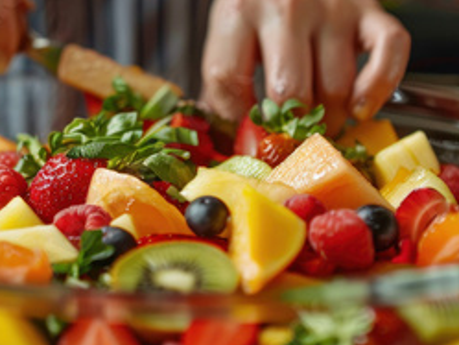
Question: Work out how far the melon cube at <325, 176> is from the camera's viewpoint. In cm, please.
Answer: Depth: 55.9 cm.

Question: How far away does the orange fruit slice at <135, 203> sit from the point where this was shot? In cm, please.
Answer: I'd estimate 54.0 cm.

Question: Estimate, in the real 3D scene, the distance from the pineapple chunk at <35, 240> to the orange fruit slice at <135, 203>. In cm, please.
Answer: Roughly 5.0 cm.

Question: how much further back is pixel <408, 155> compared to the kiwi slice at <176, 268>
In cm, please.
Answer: 15.3 cm farther.

